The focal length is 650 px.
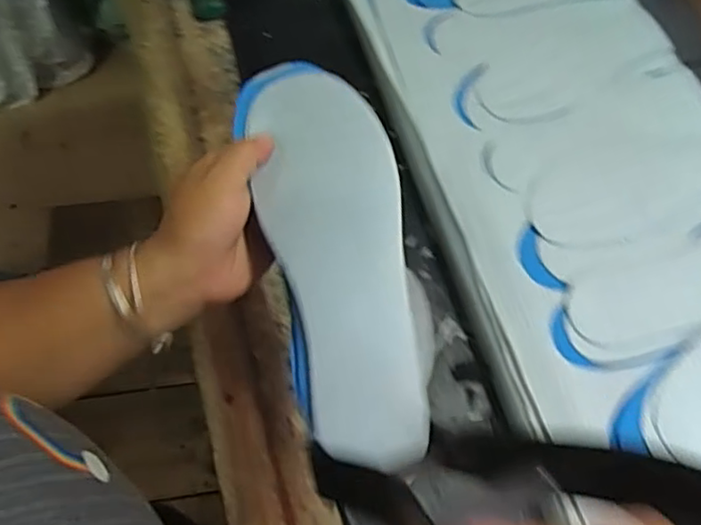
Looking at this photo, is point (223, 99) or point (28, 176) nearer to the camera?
point (223, 99)

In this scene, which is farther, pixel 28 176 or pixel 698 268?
pixel 28 176

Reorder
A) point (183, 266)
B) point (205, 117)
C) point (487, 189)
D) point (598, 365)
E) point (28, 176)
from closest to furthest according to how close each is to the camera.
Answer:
1. point (183, 266)
2. point (598, 365)
3. point (487, 189)
4. point (205, 117)
5. point (28, 176)

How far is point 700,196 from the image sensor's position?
0.559 metres

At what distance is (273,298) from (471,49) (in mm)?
318

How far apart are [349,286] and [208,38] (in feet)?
1.368

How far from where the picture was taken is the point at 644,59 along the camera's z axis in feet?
2.078

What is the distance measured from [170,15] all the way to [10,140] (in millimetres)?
1248

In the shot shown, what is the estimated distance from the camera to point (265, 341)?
0.535 meters

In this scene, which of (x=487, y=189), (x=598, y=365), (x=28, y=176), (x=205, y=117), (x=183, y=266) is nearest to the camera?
(x=183, y=266)

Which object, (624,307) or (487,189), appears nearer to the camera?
(624,307)

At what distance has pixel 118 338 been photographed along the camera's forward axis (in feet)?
1.293

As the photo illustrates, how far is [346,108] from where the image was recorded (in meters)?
0.415

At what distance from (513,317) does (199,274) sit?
267 millimetres

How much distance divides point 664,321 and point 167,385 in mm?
1086

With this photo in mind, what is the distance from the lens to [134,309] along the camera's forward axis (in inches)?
15.39

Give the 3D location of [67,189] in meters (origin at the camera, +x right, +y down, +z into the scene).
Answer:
(-0.735, -0.191, 1.679)

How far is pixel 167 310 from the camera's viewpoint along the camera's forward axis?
1.303 feet

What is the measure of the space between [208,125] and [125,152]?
1215 mm

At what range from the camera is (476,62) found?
63.6cm

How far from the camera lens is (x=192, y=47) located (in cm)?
66.3

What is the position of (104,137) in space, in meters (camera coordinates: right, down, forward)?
(-0.665, -0.339, 1.752)

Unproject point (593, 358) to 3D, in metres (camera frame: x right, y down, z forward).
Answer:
(0.190, 0.075, 0.505)
